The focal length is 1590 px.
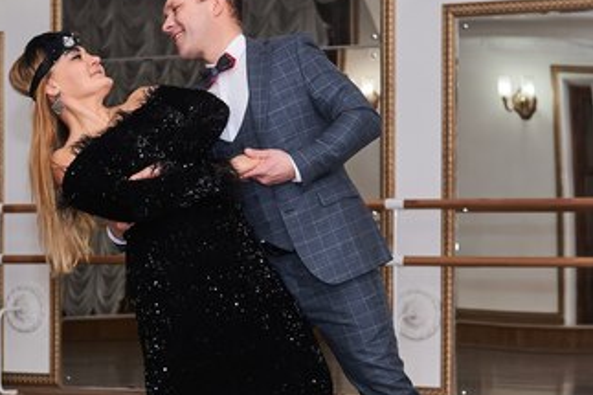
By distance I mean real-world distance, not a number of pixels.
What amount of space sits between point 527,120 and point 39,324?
2.93m

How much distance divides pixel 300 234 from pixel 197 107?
37 cm

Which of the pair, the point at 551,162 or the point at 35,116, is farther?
the point at 551,162

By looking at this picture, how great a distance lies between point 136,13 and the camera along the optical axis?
855cm

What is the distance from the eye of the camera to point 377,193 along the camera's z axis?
7.98m

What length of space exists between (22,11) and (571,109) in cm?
311

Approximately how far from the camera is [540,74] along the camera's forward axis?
7.69 meters

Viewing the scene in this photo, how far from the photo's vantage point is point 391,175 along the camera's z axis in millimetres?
7948

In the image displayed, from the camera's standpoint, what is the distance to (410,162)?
7929 mm

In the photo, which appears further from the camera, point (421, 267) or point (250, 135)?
point (421, 267)

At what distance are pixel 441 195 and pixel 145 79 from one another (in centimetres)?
178

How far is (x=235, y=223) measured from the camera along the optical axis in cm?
370

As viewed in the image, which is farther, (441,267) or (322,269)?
(441,267)

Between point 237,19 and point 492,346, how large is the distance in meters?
4.25

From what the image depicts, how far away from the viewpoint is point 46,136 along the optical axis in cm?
375

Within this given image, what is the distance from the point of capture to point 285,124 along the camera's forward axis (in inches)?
145

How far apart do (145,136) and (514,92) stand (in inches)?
171

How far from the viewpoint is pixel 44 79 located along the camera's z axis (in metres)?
3.74

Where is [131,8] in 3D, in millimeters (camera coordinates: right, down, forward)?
(-891, -1020, 8558)

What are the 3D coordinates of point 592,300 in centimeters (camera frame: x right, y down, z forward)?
(142, 49, 764)

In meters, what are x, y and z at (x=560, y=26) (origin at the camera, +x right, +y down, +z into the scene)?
(1.26, -0.81, 7.65)
